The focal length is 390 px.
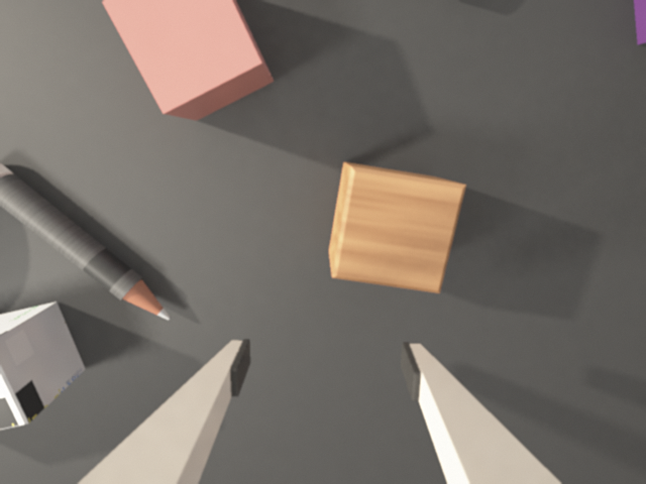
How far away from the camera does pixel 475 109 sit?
0.506 ft

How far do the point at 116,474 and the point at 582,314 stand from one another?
18.6 cm

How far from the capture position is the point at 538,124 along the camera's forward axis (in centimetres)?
15.6

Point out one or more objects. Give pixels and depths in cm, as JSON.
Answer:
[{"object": "cube", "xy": [191, 52], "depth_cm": 11.6}, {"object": "marker", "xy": [75, 243], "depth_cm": 15.3}, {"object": "block", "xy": [394, 227], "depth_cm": 12.7}]

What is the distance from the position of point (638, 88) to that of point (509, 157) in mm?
55

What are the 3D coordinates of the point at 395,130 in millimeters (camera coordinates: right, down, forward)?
(29, -44, 156)

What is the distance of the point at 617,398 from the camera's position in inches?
7.34

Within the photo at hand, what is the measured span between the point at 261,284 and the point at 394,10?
120 mm

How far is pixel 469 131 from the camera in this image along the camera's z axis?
156 millimetres

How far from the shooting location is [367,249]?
0.128 metres

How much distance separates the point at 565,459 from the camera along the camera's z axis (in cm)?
19.4

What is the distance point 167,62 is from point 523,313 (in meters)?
0.171

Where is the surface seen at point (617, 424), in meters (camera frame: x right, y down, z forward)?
(0.142, 0.088, 0.190)

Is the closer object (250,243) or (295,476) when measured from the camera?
(250,243)

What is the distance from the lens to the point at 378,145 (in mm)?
157

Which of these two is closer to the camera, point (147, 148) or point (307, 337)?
point (147, 148)

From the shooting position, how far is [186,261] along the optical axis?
16.7 centimetres

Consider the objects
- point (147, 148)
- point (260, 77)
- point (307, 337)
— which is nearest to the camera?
point (260, 77)
